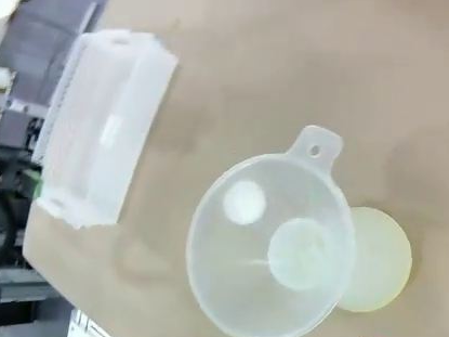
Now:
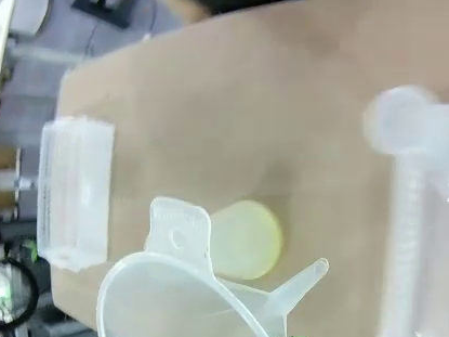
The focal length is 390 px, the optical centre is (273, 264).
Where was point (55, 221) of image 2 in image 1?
[56, 156]
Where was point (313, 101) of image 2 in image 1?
out of view
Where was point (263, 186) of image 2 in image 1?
[393, 199]
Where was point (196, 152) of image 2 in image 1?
[300, 124]
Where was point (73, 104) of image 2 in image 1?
[121, 22]
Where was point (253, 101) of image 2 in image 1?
[405, 90]
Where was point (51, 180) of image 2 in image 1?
[67, 104]
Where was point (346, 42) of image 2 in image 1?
out of view
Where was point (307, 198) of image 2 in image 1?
out of view
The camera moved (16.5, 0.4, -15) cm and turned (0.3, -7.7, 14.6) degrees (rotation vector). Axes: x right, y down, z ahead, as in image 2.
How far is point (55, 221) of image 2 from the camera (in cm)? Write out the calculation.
Match in image 1: (56, 156)
Lens distortion: too large to triangulate
Depth ~ 80.8 cm
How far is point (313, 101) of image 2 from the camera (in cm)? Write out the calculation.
Match in image 1: out of view, so can't triangulate
Depth ~ 45.8 cm
